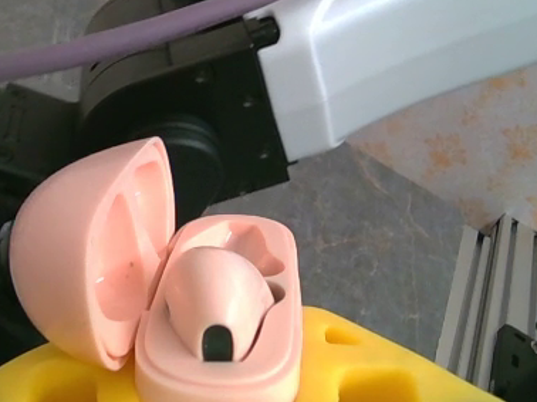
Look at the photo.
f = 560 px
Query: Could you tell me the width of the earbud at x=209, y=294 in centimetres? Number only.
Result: 1.3
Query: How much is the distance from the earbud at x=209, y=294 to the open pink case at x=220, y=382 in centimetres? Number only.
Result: 1.0
